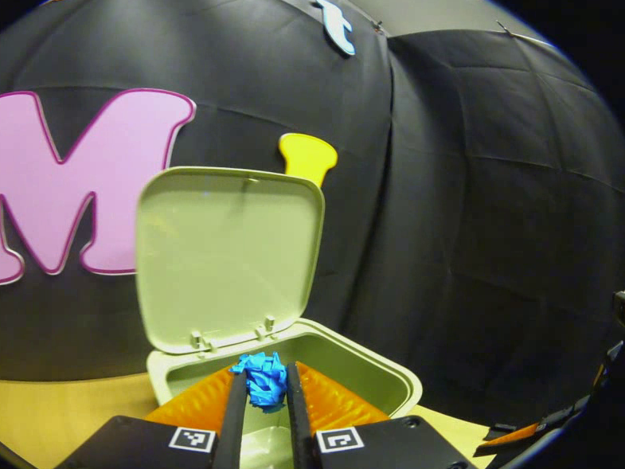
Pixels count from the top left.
How far off is the surface at (342, 269) from whoever took this picture?
0.791 m.

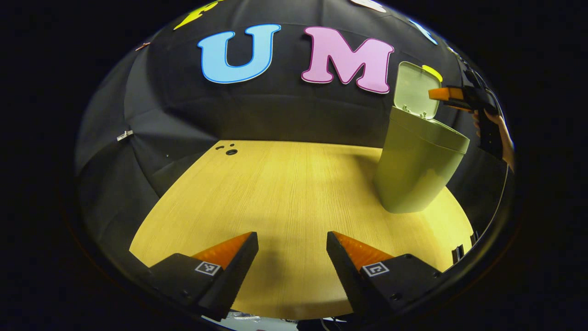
How far off is the surface at (239, 106) from whoever took this picture?
0.530 m.

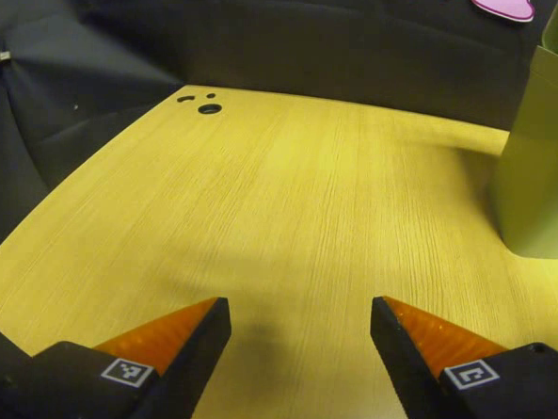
How far off is the surface at (199, 255) from whoever took this picture?
0.344 m.

